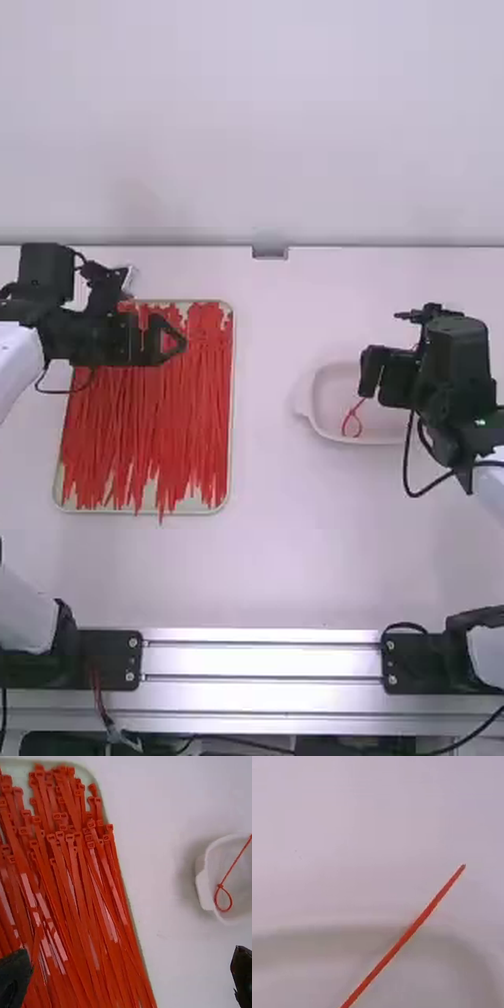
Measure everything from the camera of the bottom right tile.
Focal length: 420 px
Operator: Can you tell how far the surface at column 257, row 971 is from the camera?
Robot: 26.6 centimetres
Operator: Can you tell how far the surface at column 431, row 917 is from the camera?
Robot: 28.2 centimetres
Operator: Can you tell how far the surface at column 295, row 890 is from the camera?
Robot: 29.6 centimetres
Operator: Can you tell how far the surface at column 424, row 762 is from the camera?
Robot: 33.4 centimetres
